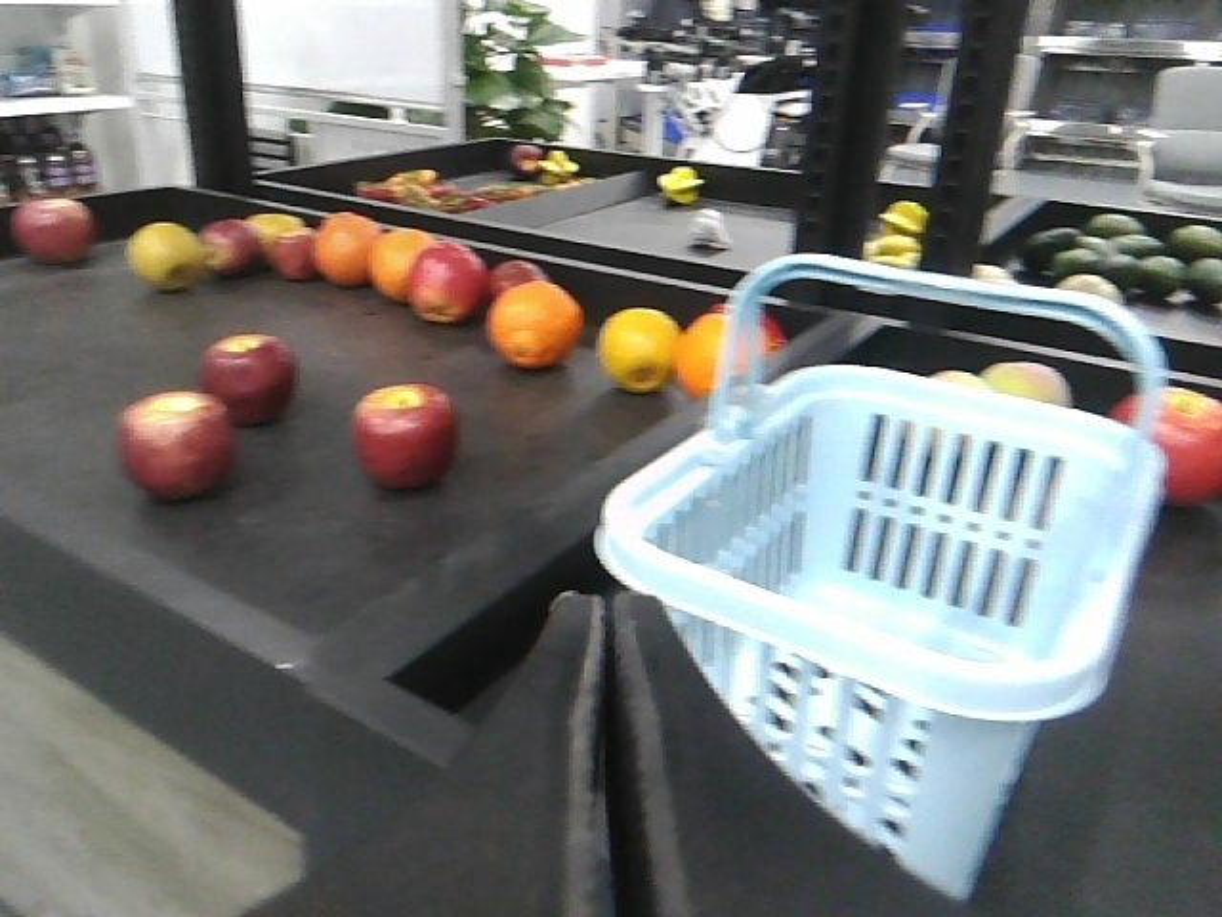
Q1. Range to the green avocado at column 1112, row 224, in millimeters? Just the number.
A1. 1487

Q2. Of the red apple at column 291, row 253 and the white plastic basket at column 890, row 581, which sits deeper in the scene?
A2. red apple

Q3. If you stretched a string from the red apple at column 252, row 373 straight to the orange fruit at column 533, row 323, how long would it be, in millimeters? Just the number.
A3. 280

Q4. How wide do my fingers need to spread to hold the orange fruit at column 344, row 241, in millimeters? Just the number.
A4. 71

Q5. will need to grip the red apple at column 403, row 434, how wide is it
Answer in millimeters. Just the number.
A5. 75

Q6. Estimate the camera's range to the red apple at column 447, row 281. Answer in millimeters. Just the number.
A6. 1107

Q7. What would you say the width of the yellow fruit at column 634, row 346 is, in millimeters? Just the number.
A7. 79

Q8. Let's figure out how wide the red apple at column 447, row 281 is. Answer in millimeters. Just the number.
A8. 94

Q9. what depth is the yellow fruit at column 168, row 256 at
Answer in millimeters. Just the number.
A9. 1199

